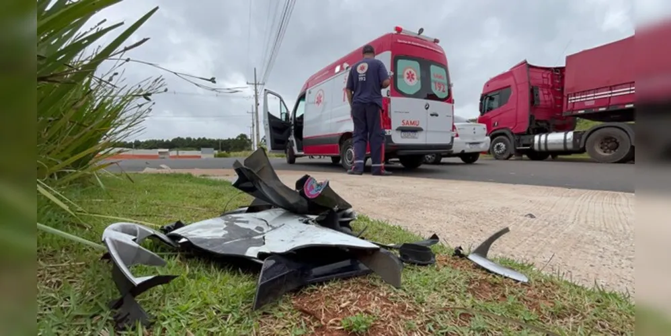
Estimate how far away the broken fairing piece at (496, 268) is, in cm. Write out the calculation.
Edge pixels: (504, 227), (525, 282)
Actual size ≈ 20.7 cm
Size in the image = √((525 - 504)² + (282 - 227)²) = 59 px
Focal length ≈ 330 px
Distance from the camera = focal length × actual size / size in the image = 330 × 20.7 / 59 = 115.8 cm
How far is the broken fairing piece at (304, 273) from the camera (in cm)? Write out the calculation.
Edge pixels: (253, 308), (370, 270)
Actual size ≈ 32.6 cm
Size in the image = √((370 - 253)² + (308 - 270)²) = 123 px
Distance from the camera = focal length × actual size / size in the image = 330 × 32.6 / 123 = 87.5 cm
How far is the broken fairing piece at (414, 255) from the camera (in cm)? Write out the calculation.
Edge pixels: (398, 251), (434, 257)
Actual size ≈ 12.8 cm
Size in the image = √((434 - 398)² + (257 - 251)²) = 36 px
Distance from the camera = focal length × actual size / size in the image = 330 × 12.8 / 36 = 117.3 cm
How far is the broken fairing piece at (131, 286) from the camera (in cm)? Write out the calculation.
Edge pixels: (124, 222), (124, 327)
Actual size ≈ 22.3 cm
Size in the image = 327 - 222 = 105 px
Distance from the camera = focal length × actual size / size in the image = 330 × 22.3 / 105 = 70.1 cm
